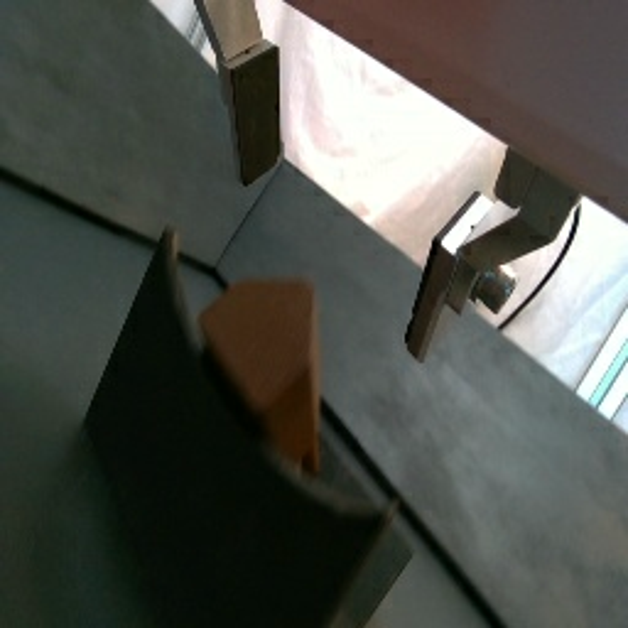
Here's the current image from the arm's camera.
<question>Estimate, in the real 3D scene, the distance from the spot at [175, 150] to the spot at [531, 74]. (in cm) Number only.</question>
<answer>41.1</answer>
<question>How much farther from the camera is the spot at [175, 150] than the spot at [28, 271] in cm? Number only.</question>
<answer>19.9</answer>
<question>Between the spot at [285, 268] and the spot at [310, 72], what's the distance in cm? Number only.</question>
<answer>42.1</answer>
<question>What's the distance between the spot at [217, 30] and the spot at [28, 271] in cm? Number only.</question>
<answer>17.5</answer>
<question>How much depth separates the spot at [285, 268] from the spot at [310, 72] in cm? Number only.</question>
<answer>28.0</answer>
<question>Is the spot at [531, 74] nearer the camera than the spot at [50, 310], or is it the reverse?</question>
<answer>spot at [531, 74]</answer>
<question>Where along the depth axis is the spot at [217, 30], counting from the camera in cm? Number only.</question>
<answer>12.4</answer>
